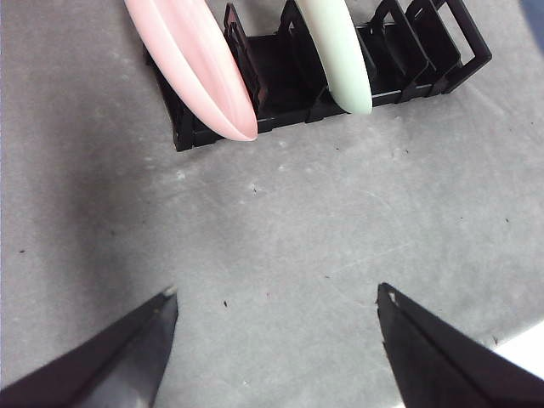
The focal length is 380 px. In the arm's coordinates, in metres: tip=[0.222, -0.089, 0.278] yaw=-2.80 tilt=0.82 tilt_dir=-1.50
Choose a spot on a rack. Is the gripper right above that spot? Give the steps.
Rack: at (281, 82)
Where the gripper would land: (203, 350)
Offset right in the picture: about 0.066 m
Offset up in the picture: about 0.297 m
Picture right, in the arm's axes = (cos(yaw), sin(yaw)) = (cos(-2.80), sin(-2.80)) = (-0.942, -0.335)
Picture up, in the arm's axes = (-sin(yaw), cos(yaw)) = (0.335, -0.942)
Move = offset right * picture right + offset up * picture up = 0.066 * (-0.942, -0.335) + 0.297 * (0.335, -0.942) = (0.037, -0.302) m
Target = tip + move = (0.222, -0.089) + (0.037, -0.302) = (0.259, -0.391) m
Length of the move = sqrt(0.037^2 + (-0.302)^2) = 0.304 m
Lined up (within 0.02 m)? 0.304 >= 0.02, so no
